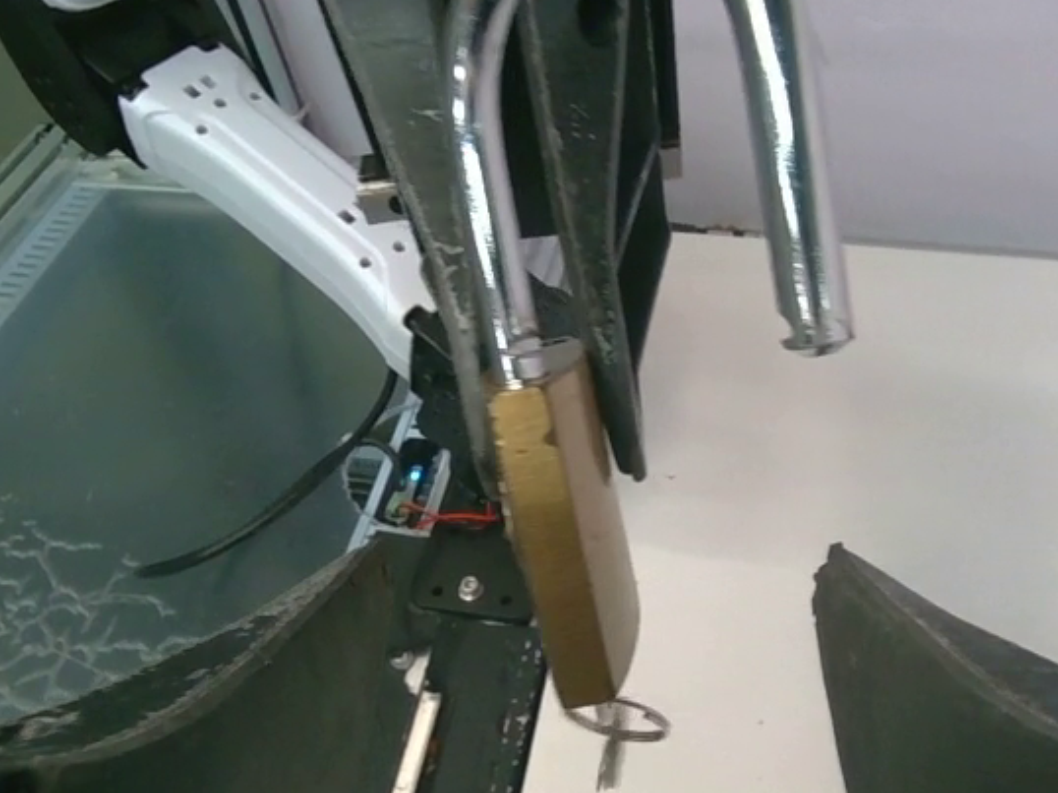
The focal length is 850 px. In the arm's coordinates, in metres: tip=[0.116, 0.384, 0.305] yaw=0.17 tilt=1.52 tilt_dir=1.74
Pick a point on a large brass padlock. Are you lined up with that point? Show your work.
Large brass padlock: at (567, 534)
Spot straight below the gripper: (604, 567)
Offset right in the picture ≈ -0.003 m
Offset up in the picture ≈ -0.008 m, after correcting for the viewing angle (in raw pixels, the point is above the landing spot)
Picture right, in the arm's axes = (cos(yaw), sin(yaw)) = (cos(0.17), sin(0.17)) = (0.986, 0.169)
Picture up, in the arm's axes = (-sin(yaw), cos(yaw)) = (-0.169, 0.986)
Move = offset right · picture right + offset up · picture up = -0.003 · (0.986, 0.169) + (-0.008) · (-0.169, 0.986) = (-0.002, -0.008) m
Goal = tip + move = (0.116, 0.384) + (-0.002, -0.008) = (0.114, 0.376) m
Length of the move = √((-0.002)² + (-0.008)²) = 0.008 m
Lined up (within 0.02 m)? 0.008 < 0.02, so yes
